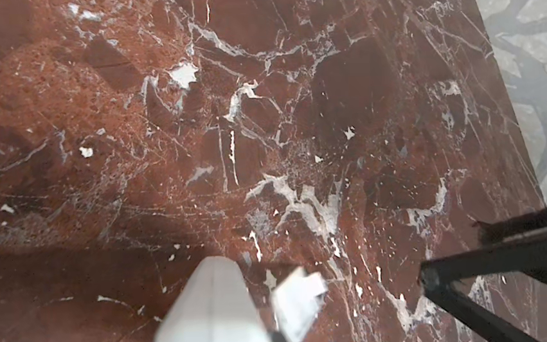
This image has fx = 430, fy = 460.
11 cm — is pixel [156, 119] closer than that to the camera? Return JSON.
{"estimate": false}
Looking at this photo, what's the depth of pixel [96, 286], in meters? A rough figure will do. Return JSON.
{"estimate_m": 0.19}
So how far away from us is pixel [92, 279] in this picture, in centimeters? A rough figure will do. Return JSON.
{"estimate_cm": 19}
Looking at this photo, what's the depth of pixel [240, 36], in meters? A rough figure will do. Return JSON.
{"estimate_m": 0.29}
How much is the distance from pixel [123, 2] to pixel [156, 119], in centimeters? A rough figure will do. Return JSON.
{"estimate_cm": 7}
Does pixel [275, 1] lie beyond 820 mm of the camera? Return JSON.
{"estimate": false}
